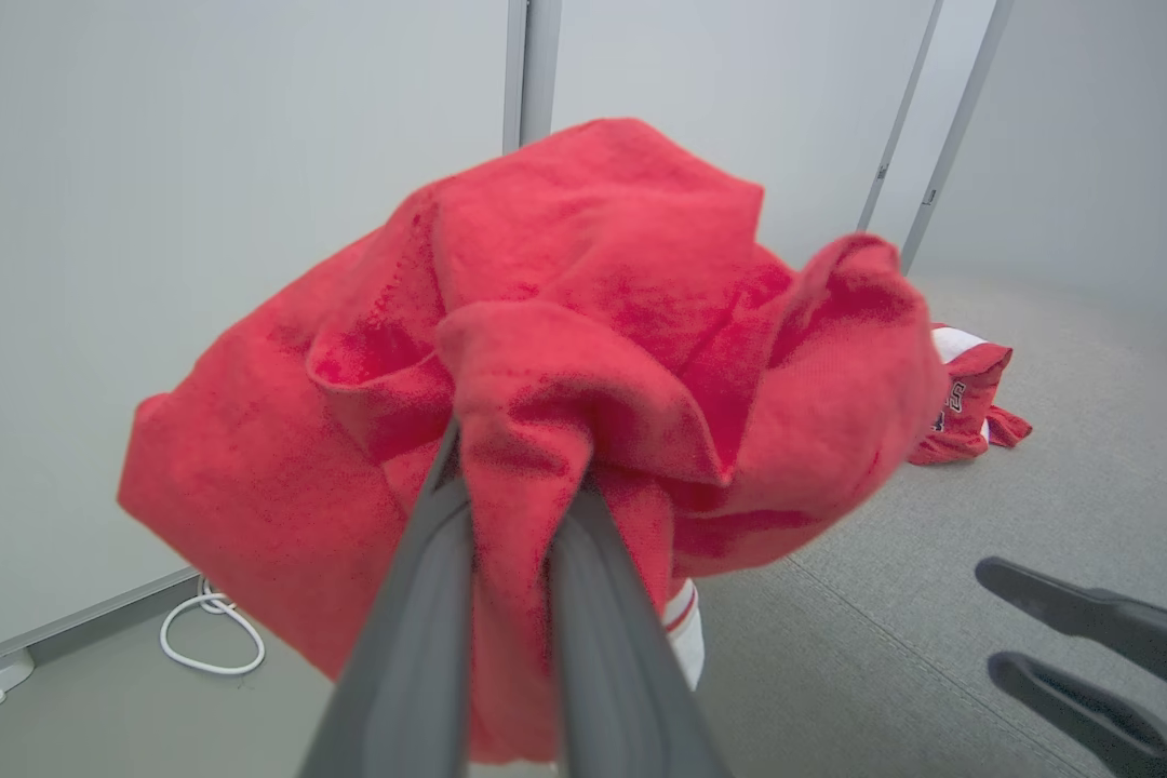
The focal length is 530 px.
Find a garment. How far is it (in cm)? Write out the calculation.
Position in the image: (971, 425)
Edges: (967, 458), (989, 341)
Size in the image = √((989 − 967)² + (458 − 341)²) = 119 px
Actual size ≈ 9.9 cm
Distance from the camera = focal length × actual size ÷ size in the image = 530 × 9.9 ÷ 119 = 44.1 cm
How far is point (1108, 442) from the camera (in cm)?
47.5
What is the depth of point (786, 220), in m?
1.068
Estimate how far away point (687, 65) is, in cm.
76.2
